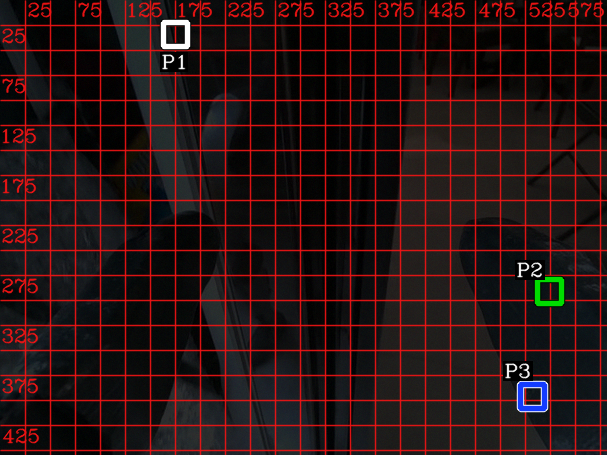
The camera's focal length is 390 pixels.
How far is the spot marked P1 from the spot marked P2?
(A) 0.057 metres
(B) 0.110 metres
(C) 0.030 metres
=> B
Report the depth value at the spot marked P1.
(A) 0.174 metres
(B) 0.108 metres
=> B
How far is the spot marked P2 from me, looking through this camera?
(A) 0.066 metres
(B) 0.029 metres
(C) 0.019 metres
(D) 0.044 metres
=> A
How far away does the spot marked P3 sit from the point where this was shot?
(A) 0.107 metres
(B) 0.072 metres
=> B
